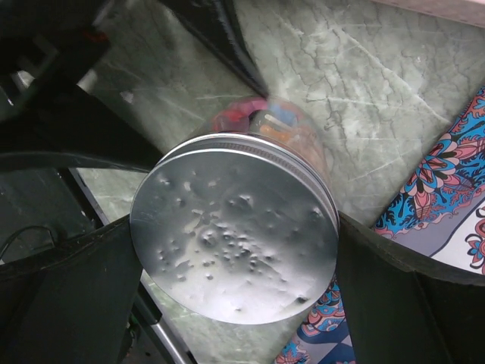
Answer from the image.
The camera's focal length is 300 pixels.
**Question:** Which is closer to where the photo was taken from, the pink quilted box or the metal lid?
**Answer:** The metal lid

